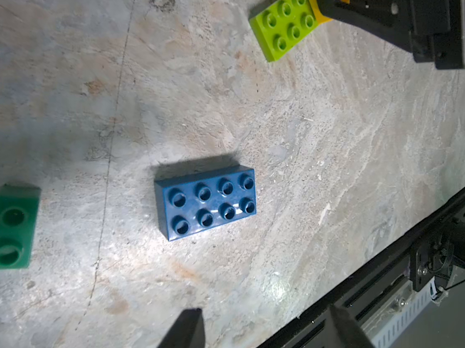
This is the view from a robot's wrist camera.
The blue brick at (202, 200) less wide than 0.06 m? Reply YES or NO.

YES

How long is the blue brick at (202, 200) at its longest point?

0.064 m

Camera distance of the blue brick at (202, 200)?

0.169 m

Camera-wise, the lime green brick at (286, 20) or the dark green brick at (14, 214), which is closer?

the dark green brick

